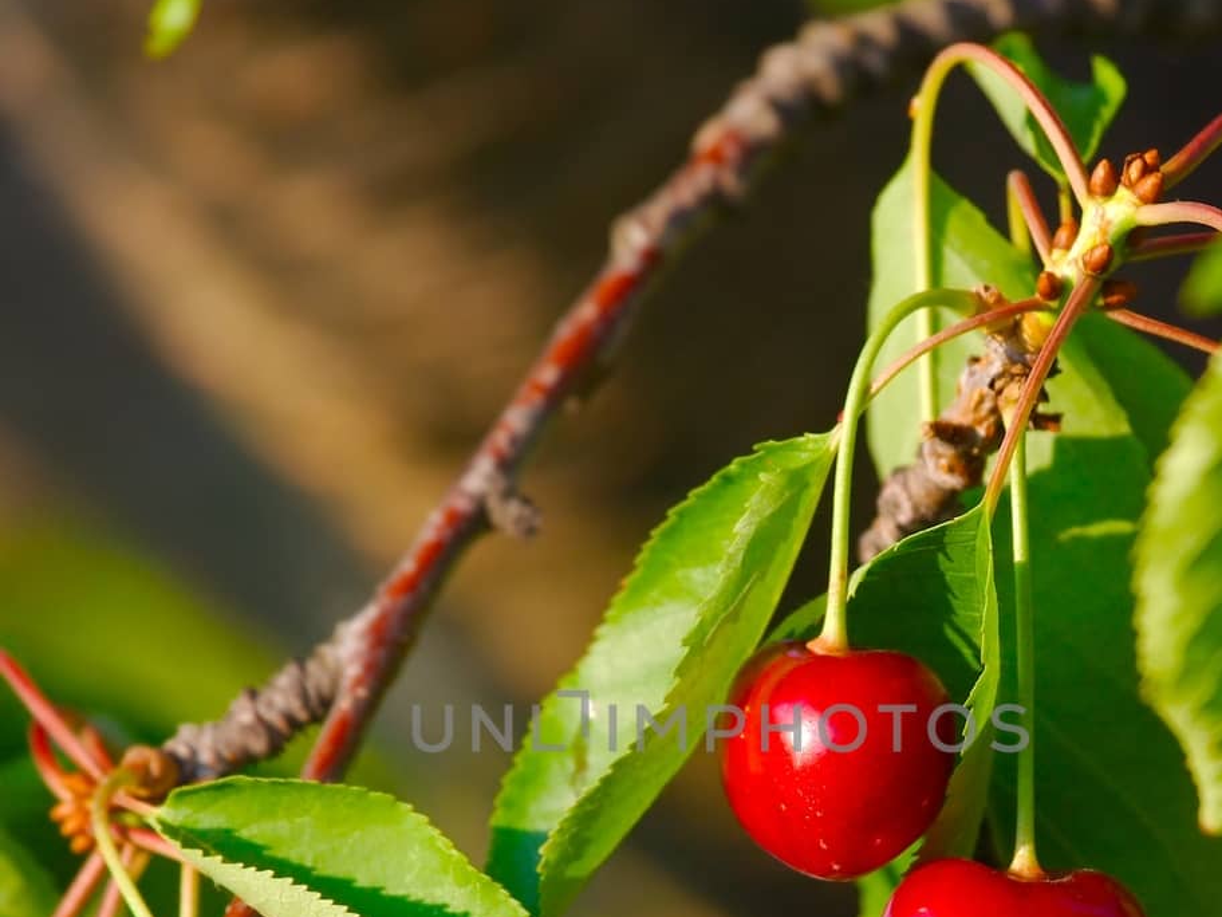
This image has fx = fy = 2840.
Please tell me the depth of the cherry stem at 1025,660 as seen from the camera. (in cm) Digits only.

23.4

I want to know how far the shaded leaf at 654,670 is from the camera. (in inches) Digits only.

9.8

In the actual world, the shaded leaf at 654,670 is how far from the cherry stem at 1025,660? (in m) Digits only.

0.034

